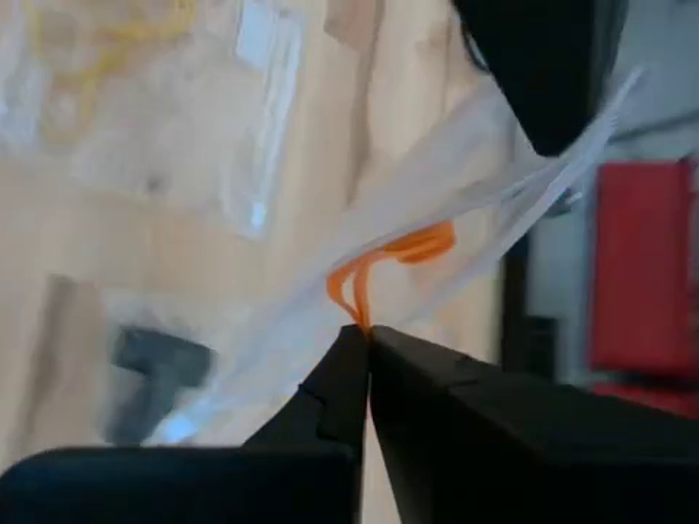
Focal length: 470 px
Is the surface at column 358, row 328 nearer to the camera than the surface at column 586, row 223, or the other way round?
The surface at column 358, row 328
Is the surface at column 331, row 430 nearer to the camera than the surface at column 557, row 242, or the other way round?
The surface at column 331, row 430
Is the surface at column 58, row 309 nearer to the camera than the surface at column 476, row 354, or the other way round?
The surface at column 58, row 309
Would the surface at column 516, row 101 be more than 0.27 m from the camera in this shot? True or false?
False
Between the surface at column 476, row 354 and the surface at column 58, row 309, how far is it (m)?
0.327 m
